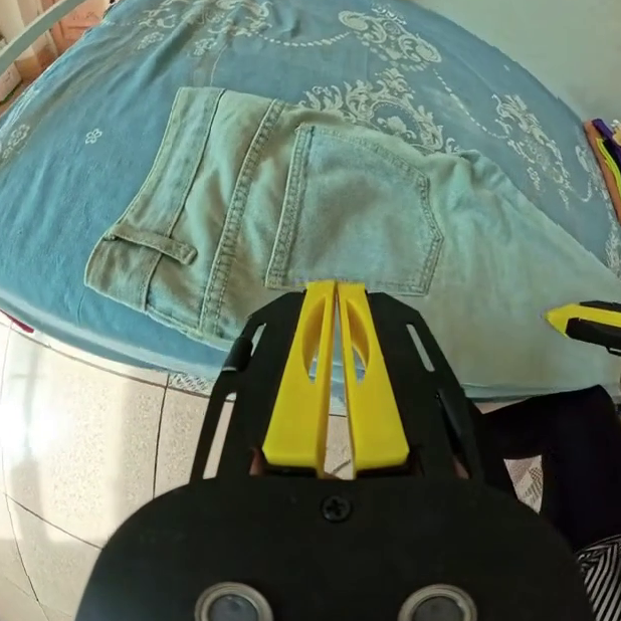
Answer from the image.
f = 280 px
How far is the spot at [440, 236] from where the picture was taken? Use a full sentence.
The distance between the lens and the spot at [440, 236] is 31.7 centimeters.
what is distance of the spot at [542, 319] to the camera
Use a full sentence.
The distance between the camera and the spot at [542, 319] comes out to 33.8 centimeters.
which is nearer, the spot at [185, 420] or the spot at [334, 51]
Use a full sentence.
Of the spot at [185, 420] and the spot at [334, 51], the camera is closer to the spot at [334, 51].
